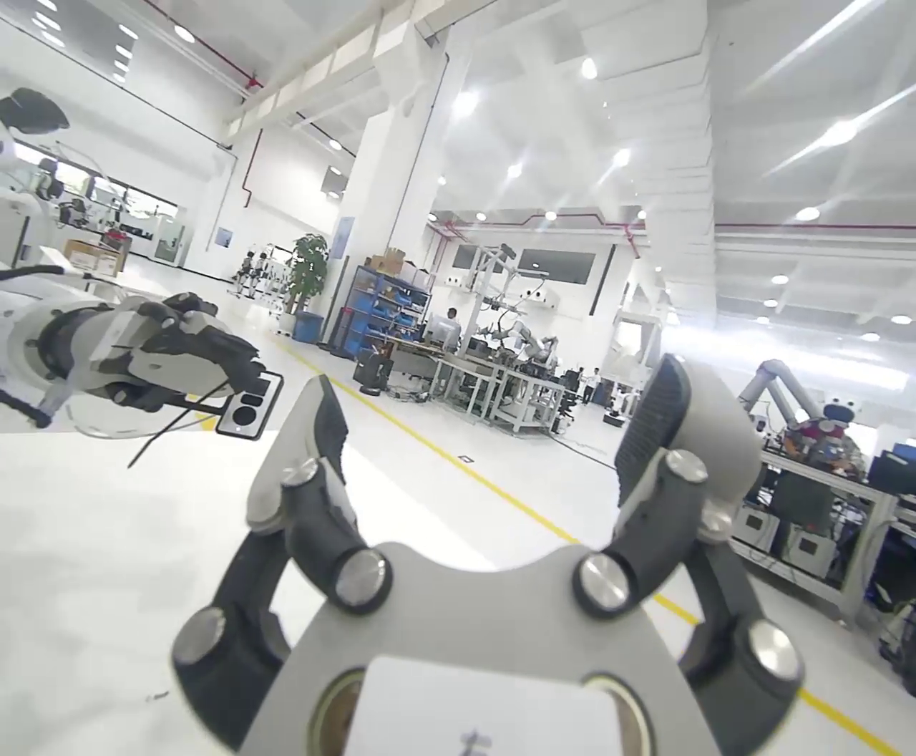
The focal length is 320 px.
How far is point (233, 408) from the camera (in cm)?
29.8
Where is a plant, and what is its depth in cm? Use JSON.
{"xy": [310, 253], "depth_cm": 509.5}
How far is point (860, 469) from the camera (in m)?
2.296
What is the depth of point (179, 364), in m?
0.194
